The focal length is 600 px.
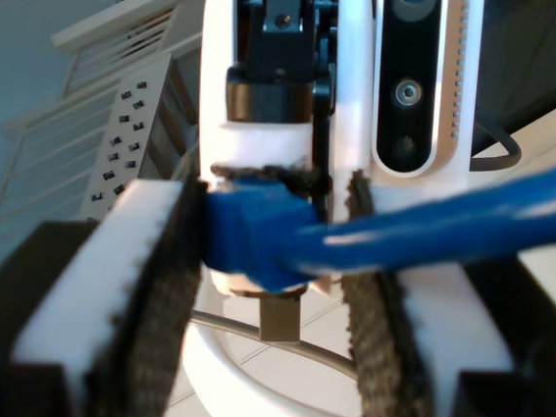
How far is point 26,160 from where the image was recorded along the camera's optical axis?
2787mm

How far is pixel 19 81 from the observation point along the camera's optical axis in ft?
9.537

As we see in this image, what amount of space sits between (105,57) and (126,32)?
0.502ft

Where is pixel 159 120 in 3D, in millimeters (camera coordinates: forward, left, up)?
(2747, 543, 405)

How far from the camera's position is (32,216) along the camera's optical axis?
2718mm

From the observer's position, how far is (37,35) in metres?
2.953

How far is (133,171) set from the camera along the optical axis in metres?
2.634

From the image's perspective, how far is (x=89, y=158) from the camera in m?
2.751

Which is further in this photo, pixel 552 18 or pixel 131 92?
pixel 131 92

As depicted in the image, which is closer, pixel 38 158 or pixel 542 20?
pixel 542 20

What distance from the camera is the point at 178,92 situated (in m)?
2.910

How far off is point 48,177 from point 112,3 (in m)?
0.945

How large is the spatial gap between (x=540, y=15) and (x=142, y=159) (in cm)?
189.9

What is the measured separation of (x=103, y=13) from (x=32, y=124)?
620 millimetres

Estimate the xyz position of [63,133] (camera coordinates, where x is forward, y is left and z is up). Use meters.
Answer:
(2.797, 0.994, 0.346)

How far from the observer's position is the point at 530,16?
1.088 metres

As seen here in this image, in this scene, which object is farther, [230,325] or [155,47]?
[155,47]
